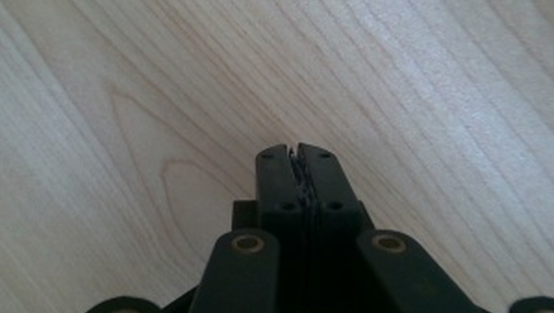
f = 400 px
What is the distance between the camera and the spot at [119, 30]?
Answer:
The camera is 12.3 cm from the spot at [119, 30].
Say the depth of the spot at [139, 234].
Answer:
Close to 13.1 cm.
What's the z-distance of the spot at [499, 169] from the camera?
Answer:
I'd estimate 12.0 cm.
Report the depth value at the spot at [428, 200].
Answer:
Close to 12.3 cm.
